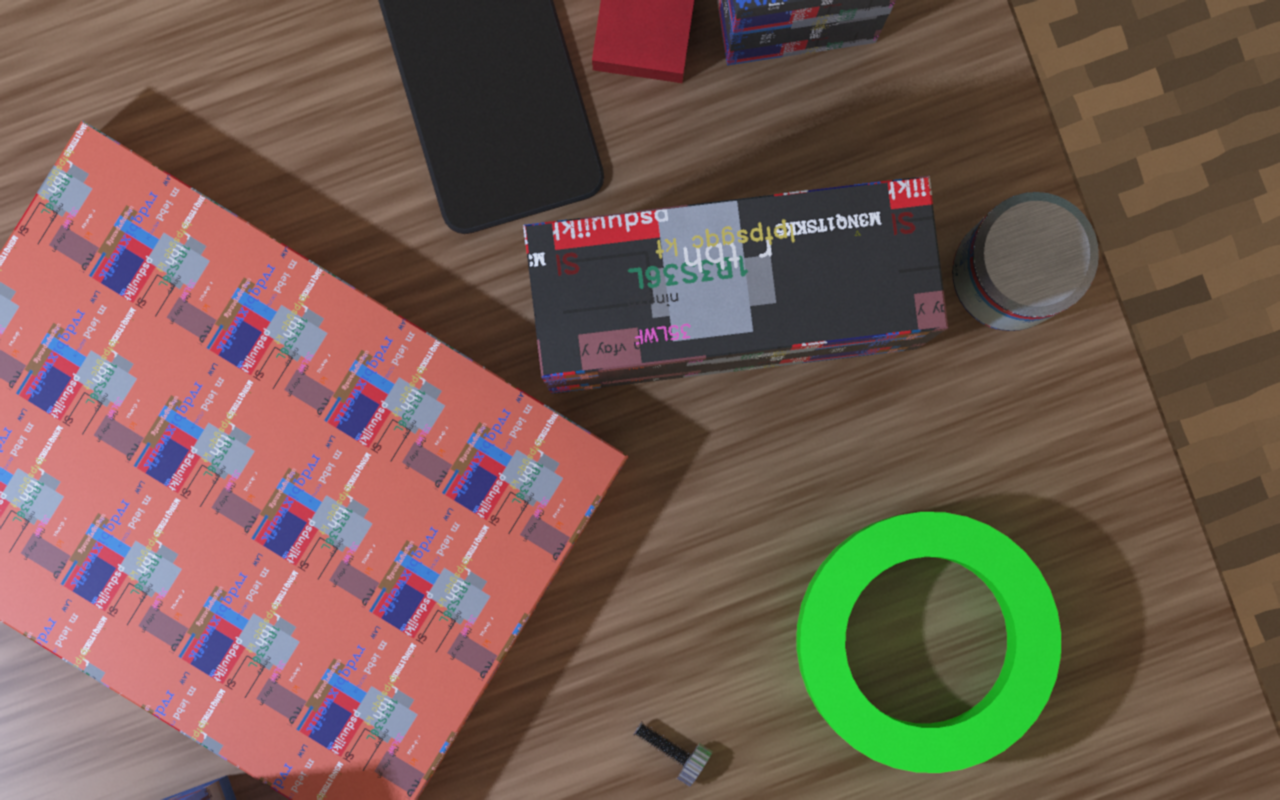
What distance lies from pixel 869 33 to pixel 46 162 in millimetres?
379

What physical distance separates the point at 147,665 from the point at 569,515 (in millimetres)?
197

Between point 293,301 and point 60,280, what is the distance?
0.339ft

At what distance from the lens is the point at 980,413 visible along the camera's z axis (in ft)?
6.41

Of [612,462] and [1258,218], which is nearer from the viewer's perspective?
[612,462]

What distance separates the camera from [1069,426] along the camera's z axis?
1.95 meters

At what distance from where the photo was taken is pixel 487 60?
1.95 m

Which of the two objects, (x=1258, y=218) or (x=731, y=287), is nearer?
(x=731, y=287)

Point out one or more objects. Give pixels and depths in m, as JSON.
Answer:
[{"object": "bolt", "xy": [677, 754], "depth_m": 1.937}, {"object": "box", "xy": [736, 284], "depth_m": 1.755}]

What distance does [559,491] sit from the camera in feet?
6.22

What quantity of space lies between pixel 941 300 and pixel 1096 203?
114.8 cm

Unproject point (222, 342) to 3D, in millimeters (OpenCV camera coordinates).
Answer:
(-184, -25, 1898)

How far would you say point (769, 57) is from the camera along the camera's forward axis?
1951 mm

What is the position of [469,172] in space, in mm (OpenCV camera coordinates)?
(-77, -103, 1949)

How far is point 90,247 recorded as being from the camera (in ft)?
6.23

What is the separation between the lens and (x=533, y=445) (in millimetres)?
1897

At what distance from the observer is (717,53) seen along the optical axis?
1.96 meters

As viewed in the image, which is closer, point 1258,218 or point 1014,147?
point 1014,147
